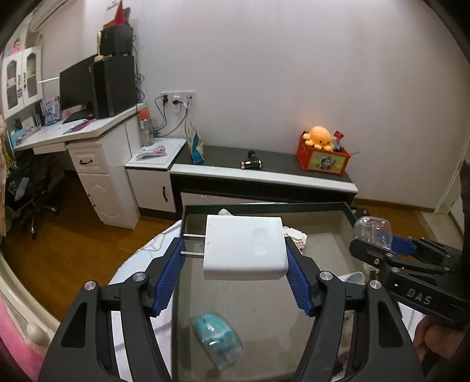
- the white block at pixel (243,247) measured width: 0.047 metres
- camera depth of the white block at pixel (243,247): 0.100 metres
